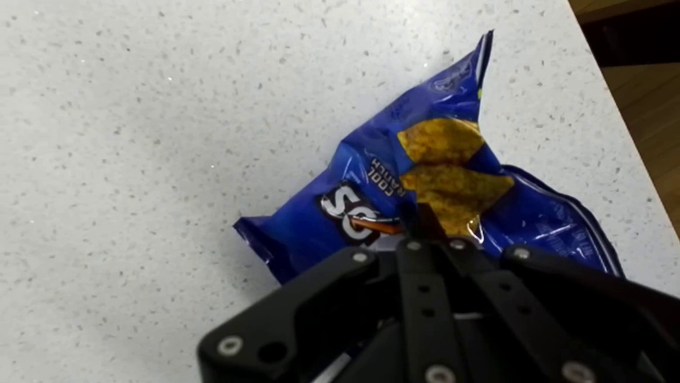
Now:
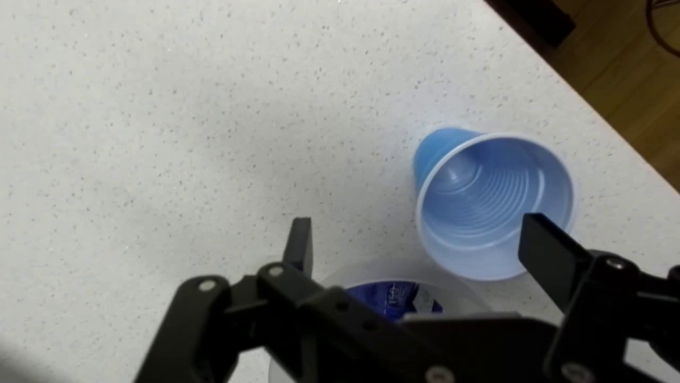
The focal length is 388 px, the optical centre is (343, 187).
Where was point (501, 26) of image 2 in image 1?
[653, 197]
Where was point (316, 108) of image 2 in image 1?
hidden
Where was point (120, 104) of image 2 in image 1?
[61, 133]
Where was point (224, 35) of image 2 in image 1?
[266, 85]
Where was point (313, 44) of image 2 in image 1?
hidden
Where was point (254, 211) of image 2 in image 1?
hidden
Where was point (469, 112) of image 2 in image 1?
hidden
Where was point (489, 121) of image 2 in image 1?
hidden
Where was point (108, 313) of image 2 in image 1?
out of view
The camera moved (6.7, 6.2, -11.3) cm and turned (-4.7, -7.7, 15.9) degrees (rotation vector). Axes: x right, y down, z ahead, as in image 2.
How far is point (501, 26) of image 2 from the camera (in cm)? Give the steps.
Same point in image 1: (653, 197)
Lens distortion: small
Without the rotation = (653, 197) rotated by (4.7, 7.7, -15.9) degrees = (737, 59)
Parallax in x = 737 − 501 = 236 px
Pixels from centre = 737 − 343 = 394 px
Depth = (focal length × move right − pixels from centre × move ahead) ÷ parallax = (388 × 6.7 − 394 × (-11.3)) ÷ 236 = (2599.6 − (-4452.2)) ÷ 236 = 7051.8 ÷ 236 = 29.9 cm
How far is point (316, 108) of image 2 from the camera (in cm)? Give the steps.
Same point in image 1: hidden, so can't triangulate
Depth ≈ 32.4 cm
